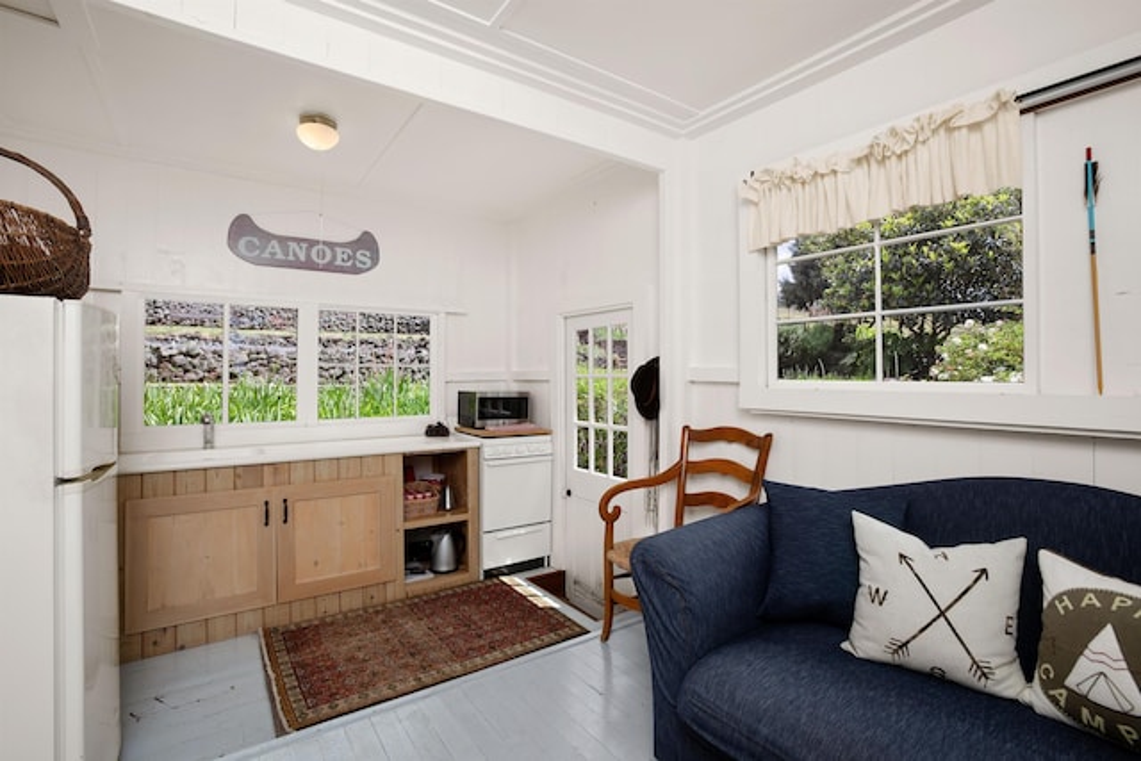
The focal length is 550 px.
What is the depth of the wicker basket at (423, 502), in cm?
361.4
